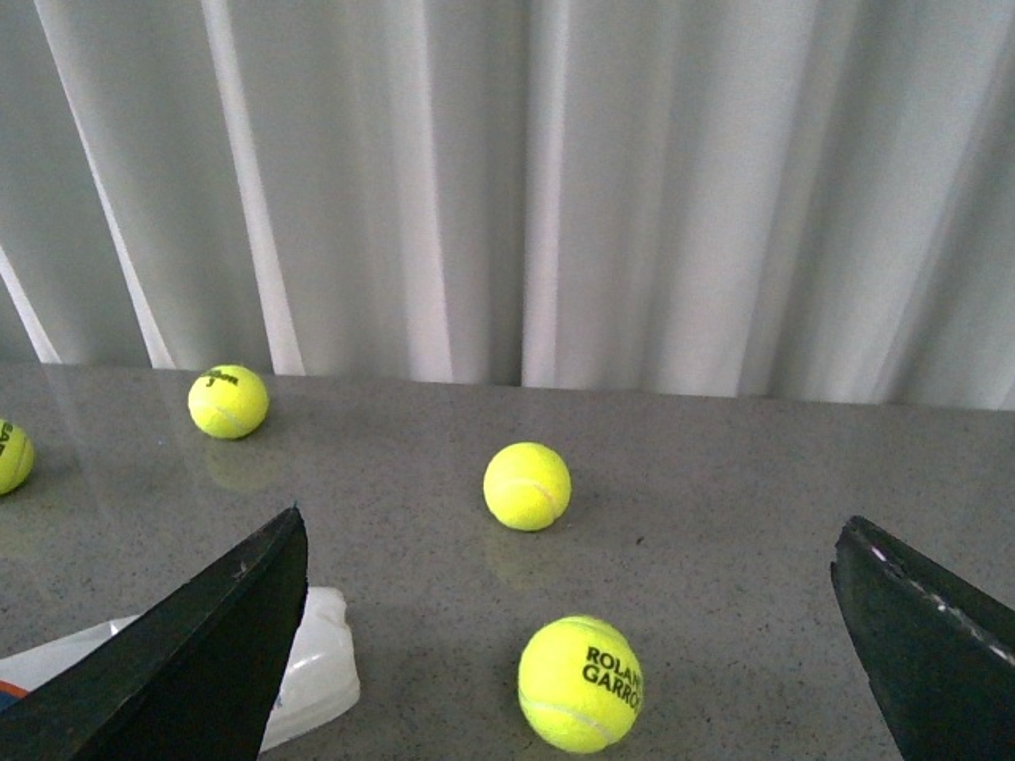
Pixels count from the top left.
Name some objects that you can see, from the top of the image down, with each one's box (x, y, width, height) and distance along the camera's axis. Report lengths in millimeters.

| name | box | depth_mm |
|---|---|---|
| gray curtain | [0, 0, 1015, 409] | 589 |
| yellow tennis ball | [189, 365, 81, 74] | 576 |
| yellow tennis ball | [0, 419, 35, 76] | 517 |
| yellow tennis ball | [484, 442, 87, 89] | 466 |
| white plastic bottle | [0, 587, 360, 164] | 337 |
| yellow tennis ball | [519, 615, 125, 138] | 317 |

